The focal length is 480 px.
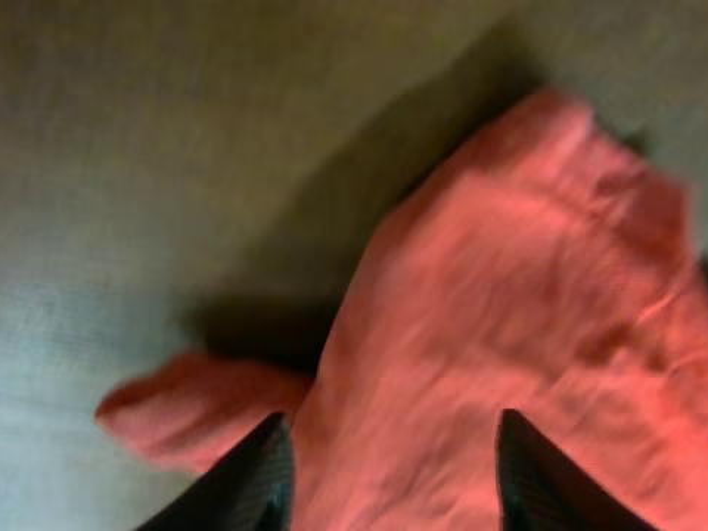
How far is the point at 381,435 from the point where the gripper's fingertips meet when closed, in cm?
3.7

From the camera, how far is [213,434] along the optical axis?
141 millimetres

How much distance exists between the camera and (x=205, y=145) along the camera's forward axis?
12.7 centimetres

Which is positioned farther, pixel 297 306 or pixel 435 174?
pixel 297 306

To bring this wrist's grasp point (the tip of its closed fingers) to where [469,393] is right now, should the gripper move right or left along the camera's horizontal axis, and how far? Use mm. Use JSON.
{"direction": "right", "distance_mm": 24}

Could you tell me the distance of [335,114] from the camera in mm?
125

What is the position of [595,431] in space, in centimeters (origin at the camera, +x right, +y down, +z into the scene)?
(7.0, 4.8, 13.2)

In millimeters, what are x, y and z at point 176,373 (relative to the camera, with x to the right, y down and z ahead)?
(-52, 32, 145)

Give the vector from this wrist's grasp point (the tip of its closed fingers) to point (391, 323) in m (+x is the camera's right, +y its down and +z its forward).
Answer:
(0.002, -0.019, 0.030)

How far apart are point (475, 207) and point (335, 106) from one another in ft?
0.14

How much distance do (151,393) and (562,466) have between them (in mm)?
116

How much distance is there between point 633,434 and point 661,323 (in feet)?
0.11

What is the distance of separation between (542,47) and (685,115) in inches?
1.95

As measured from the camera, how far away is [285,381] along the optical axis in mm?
150

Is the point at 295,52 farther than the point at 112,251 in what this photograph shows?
No

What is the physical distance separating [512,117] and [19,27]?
0.12m

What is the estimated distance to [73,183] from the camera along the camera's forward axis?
0.429 ft

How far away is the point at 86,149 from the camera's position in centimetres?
12.7

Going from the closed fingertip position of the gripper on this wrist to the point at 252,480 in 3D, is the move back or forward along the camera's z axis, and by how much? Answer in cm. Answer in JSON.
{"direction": "back", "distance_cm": 2.4}

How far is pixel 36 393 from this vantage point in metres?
0.16

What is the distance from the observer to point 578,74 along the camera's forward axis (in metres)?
0.12

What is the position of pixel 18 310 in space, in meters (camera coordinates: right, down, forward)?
(-0.097, 0.013, 0.147)

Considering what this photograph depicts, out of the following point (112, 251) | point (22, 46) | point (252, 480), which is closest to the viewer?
point (252, 480)

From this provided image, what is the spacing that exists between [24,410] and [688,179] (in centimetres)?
22.3

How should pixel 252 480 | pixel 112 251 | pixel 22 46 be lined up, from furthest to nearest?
pixel 112 251 → pixel 22 46 → pixel 252 480

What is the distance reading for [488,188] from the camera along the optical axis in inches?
4.66

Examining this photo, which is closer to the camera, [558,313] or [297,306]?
[558,313]
